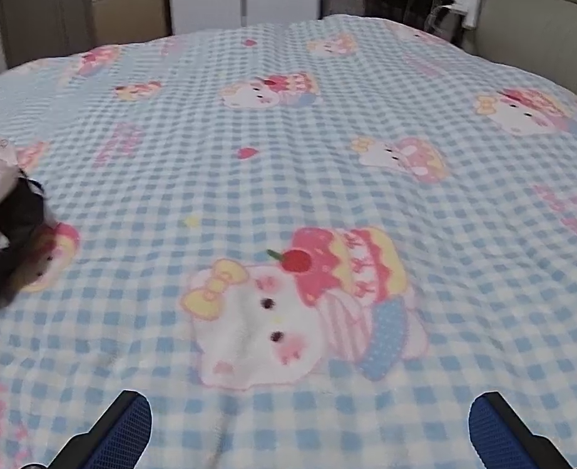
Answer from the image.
Query: Could you estimate how much farther the surface at [252, 189] is from the camera than the surface at [317, 402]? In inches, please.
Result: Estimated 9.4 in.
Query: How far is the surface at [173, 270] from me, looking through this camera? In inches, please.
Result: The camera is 14.2 in from the surface at [173, 270].
Query: I'd like the distance from the camera to the surface at [218, 170]. In inches, please.
Result: Depth: 20.9 in.
Query: checking depth order, the surface at [448, 34] or the surface at [2, 151] nearer the camera?
Result: The surface at [2, 151] is nearer.
Query: Please tell me the depth of the surface at [156, 15] as seen from the camera. In inches, please.
Result: I'd say 70.1 in.
Query: Please give distance of the surface at [448, 34] from the surface at [252, 189]. In inches, please.
Result: That's roughly 49.2 in.
